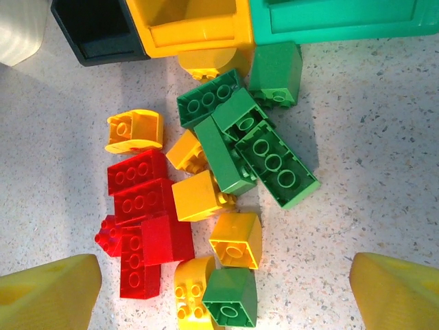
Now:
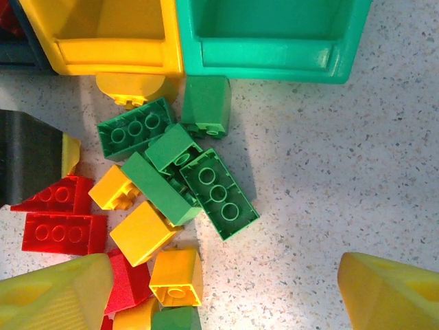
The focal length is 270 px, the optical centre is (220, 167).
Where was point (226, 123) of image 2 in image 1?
[295, 92]
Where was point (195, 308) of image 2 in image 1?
[252, 271]
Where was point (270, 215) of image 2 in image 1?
[338, 185]
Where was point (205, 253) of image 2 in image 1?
[266, 220]
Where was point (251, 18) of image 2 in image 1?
out of view
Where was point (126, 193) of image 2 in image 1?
[196, 155]
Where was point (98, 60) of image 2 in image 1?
[180, 40]
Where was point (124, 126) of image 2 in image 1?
[199, 98]
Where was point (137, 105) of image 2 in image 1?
[211, 78]
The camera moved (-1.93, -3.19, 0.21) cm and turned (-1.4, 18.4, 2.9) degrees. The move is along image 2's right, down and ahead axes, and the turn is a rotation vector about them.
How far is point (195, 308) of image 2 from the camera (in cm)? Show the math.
Match in image 1: (252, 271)
Lens distortion: small
Corrected for the turn = (252, 271) rotated by (1.4, -18.4, -2.9) degrees = (170, 265)
Parallax in y = 265 − 308 = -43 px
Pixels from centre = 265 − 167 = 98 px
Depth = (focal length × move down − pixels from centre × move ahead) / parallax = (270 × (-3.19) − 98 × 0.21) / (-43) = (-861.3 − 20.58) / (-43) = -881.88 / (-43) = 20.5 cm
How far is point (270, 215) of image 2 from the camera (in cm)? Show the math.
Match in image 1: (338, 185)
Lens distortion: small
Corrected for the turn = (338, 185) rotated by (1.4, -18.4, -2.9) degrees = (245, 174)
Parallax in y = 174 − 215 = -41 px
Pixels from centre = 174 − 167 = 7 px
Depth = (focal length × move down − pixels from centre × move ahead) / parallax = (270 × (-3.19) − 7 × 0.21) / (-41) = (-861.3 − 1.47) / (-41) = -862.77 / (-41) = 21.0 cm
